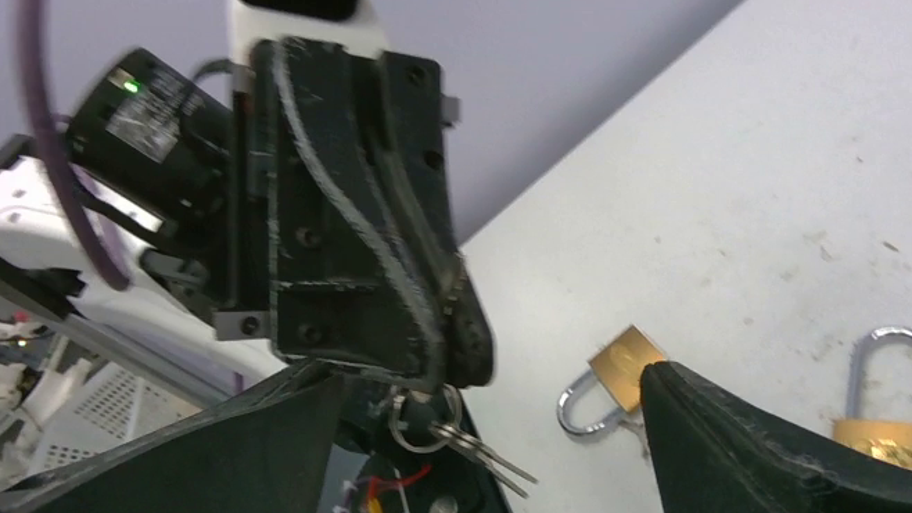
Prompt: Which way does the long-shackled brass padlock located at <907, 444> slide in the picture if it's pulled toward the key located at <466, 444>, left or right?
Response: Left.

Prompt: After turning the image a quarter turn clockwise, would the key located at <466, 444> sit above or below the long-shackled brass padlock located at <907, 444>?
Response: Above.

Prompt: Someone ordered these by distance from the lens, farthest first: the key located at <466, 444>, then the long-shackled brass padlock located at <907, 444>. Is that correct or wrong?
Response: Correct.

